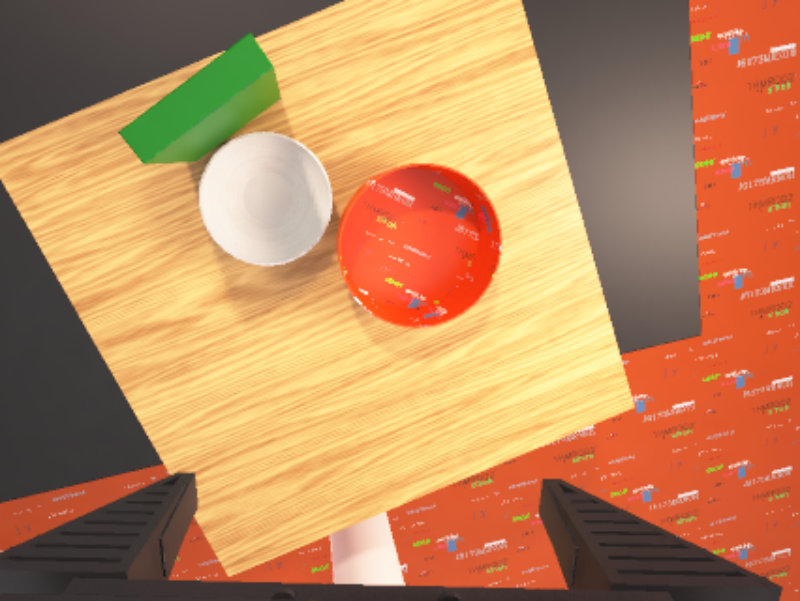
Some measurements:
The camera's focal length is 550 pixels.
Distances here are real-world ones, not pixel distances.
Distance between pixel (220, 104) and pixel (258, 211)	6.8 in
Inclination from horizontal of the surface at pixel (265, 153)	43°
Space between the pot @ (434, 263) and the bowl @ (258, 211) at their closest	0.3 in
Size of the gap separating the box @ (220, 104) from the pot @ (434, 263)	3.6 in
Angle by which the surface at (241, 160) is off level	43°
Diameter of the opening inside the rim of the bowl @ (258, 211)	3.9 in
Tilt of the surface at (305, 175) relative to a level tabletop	43°
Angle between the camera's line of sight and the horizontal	72°
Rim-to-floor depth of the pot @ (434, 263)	1.8 in
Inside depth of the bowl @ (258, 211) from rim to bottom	1.2 in
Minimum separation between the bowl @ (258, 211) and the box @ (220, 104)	0.2 in
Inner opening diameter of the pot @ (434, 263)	5.0 in
